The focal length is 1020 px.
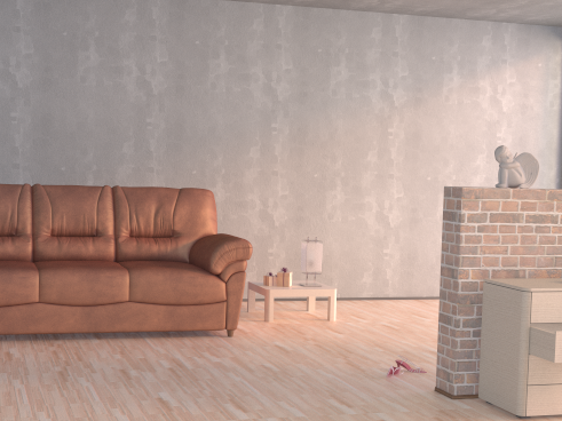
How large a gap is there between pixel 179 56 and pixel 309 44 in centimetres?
112

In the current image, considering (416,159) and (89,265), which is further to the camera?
(416,159)

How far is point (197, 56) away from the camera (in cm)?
828

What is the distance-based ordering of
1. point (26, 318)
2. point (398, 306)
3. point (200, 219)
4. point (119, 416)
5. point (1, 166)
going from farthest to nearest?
point (398, 306) → point (1, 166) → point (200, 219) → point (26, 318) → point (119, 416)

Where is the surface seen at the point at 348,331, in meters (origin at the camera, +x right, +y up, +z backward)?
(0.47, -0.85, -7.08)

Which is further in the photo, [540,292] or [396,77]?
[396,77]

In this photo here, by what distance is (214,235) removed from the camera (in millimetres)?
7163

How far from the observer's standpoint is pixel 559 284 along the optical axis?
483 centimetres

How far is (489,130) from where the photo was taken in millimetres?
9090

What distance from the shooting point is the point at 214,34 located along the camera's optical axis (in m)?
8.31

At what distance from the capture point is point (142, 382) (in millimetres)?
5213

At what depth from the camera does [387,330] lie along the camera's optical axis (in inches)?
283

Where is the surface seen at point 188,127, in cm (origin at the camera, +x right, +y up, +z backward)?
(-75, 67, -828)

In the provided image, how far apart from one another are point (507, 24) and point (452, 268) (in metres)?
4.61

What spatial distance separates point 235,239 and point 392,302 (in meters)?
2.45

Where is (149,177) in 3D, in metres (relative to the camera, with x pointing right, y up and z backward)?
(-1.06, 0.26, -8.21)

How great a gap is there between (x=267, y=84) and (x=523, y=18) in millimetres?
2323

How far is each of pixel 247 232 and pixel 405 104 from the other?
5.87 feet

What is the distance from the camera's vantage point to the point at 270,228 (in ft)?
28.0

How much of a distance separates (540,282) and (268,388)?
1460 millimetres

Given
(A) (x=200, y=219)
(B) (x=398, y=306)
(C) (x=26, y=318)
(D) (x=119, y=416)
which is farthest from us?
(B) (x=398, y=306)

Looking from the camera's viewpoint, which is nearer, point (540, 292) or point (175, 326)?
point (540, 292)

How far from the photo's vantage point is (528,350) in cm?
463
